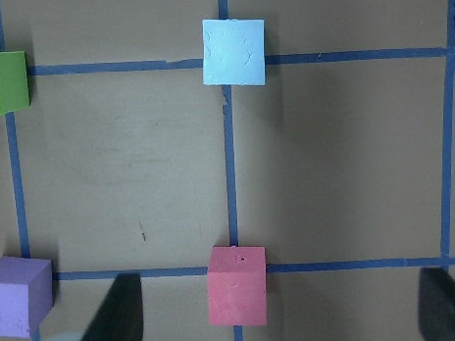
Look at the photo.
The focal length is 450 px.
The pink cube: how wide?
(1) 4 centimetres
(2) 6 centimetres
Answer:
(2) 6 centimetres
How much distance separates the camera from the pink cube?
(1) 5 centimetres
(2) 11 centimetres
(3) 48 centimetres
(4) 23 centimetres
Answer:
(3) 48 centimetres
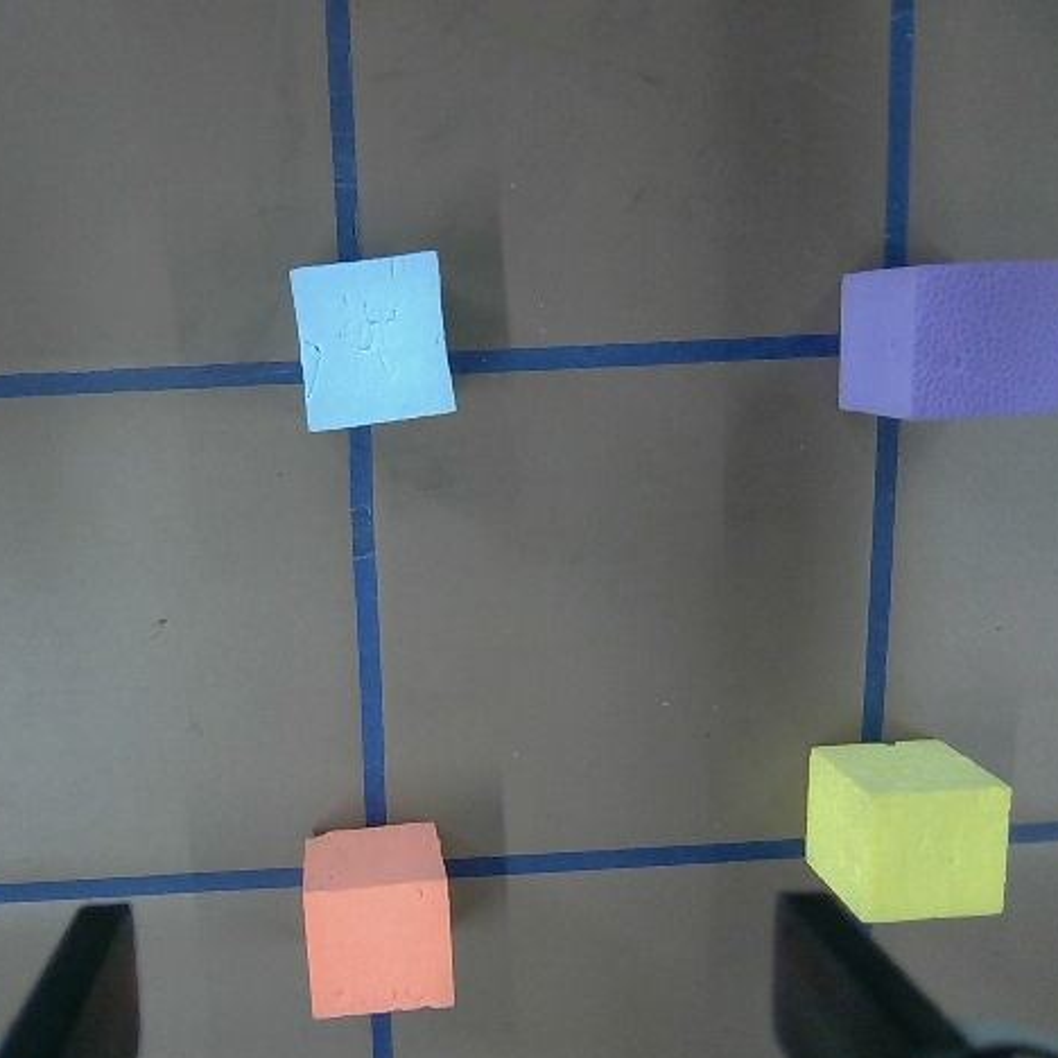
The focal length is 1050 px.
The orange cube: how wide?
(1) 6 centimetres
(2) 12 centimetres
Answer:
(1) 6 centimetres
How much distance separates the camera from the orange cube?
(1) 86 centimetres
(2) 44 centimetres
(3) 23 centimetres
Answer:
(2) 44 centimetres
